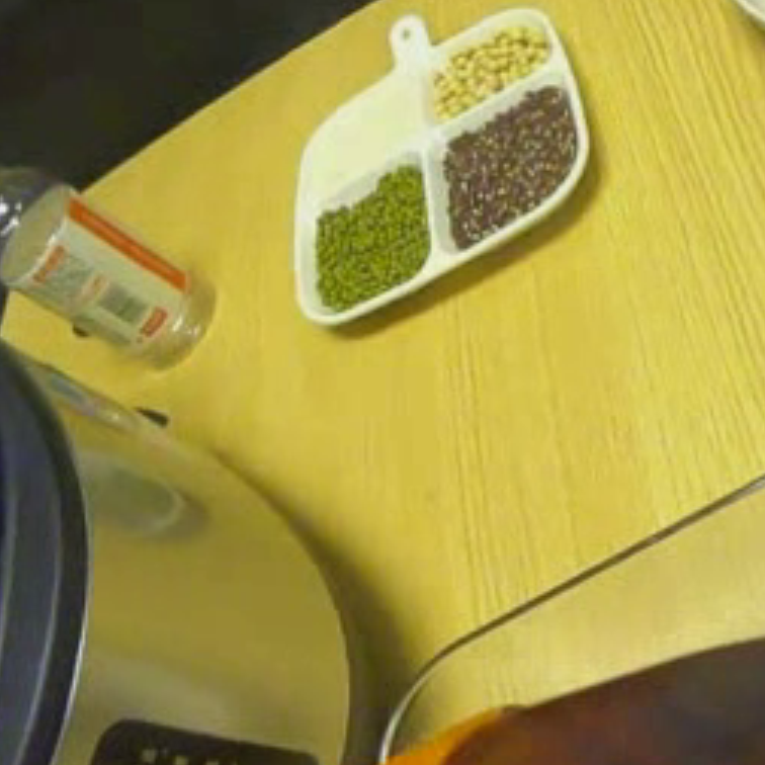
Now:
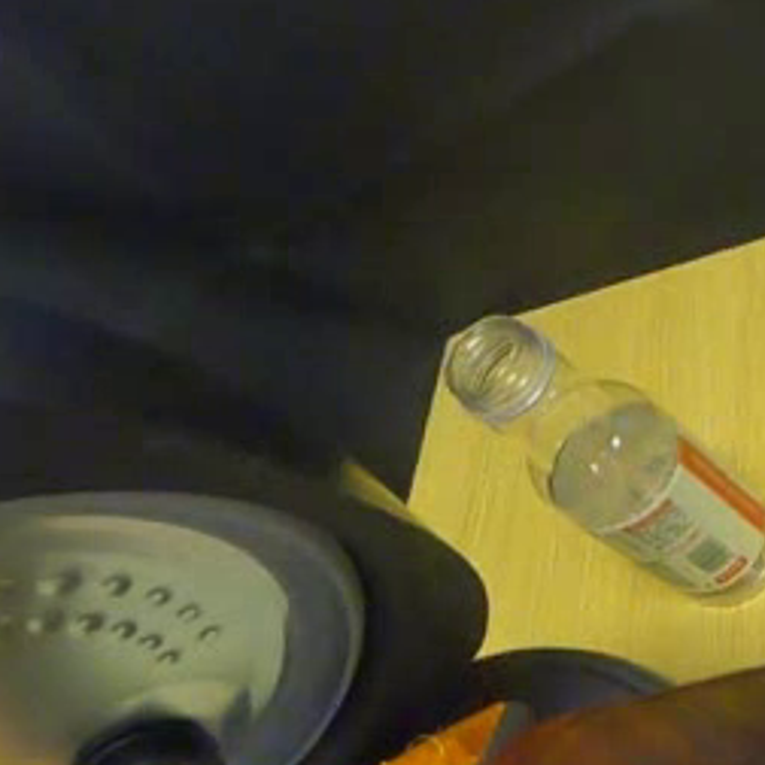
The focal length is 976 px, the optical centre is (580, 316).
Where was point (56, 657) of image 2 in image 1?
out of view
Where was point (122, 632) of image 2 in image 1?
out of view
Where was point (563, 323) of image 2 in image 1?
[98, 194]
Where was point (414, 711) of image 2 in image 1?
out of view
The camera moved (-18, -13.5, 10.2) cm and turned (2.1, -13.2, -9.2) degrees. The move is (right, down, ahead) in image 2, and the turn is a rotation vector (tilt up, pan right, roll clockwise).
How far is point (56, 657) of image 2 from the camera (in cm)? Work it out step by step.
In image 1: out of view, so can't triangulate
Depth by eye ≈ 17.5 cm
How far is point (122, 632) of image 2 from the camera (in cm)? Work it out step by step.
In image 1: out of view, so can't triangulate
Depth by eye ≈ 18.5 cm
